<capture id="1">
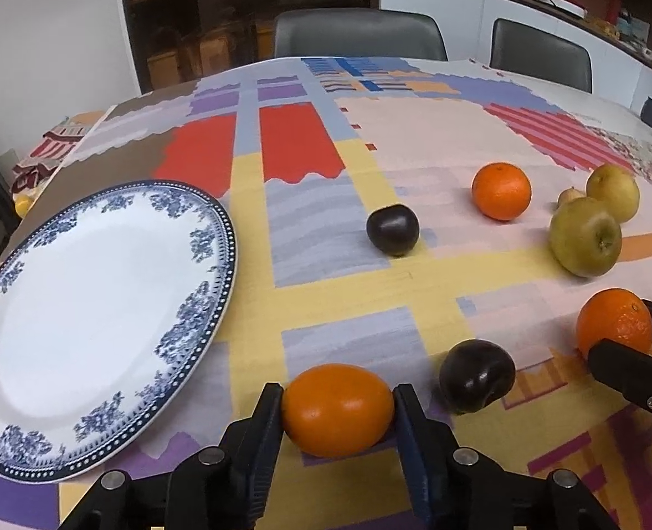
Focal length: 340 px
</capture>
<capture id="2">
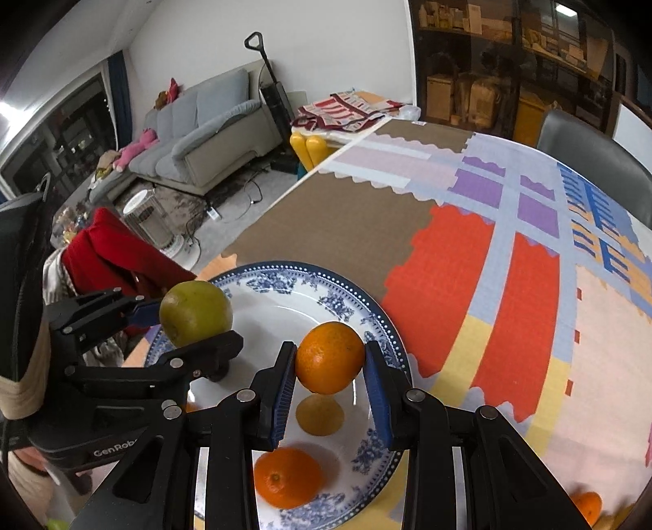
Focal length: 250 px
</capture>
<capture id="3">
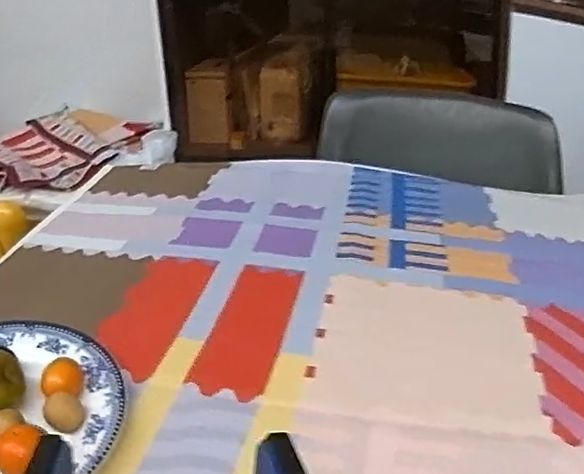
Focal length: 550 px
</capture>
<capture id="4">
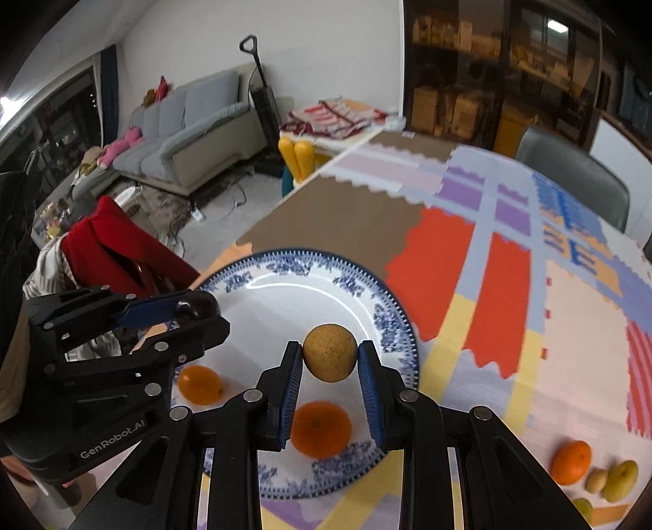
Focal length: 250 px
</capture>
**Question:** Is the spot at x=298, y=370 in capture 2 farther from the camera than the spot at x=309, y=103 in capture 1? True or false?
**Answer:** false

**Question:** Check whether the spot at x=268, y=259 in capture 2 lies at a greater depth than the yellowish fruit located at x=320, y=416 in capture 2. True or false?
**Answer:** true

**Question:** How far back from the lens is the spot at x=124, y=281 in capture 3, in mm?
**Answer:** 509 millimetres

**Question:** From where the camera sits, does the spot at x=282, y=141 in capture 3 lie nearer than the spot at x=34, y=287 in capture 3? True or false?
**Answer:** false

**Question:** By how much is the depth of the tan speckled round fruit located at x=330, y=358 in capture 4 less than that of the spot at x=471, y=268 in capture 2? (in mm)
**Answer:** 86 millimetres

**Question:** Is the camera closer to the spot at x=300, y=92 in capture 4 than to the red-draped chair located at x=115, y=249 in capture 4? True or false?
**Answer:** false

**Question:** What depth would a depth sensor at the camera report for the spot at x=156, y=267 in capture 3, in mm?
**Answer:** 533 millimetres

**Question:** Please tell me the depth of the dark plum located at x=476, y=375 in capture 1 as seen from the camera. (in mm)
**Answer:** 109 millimetres

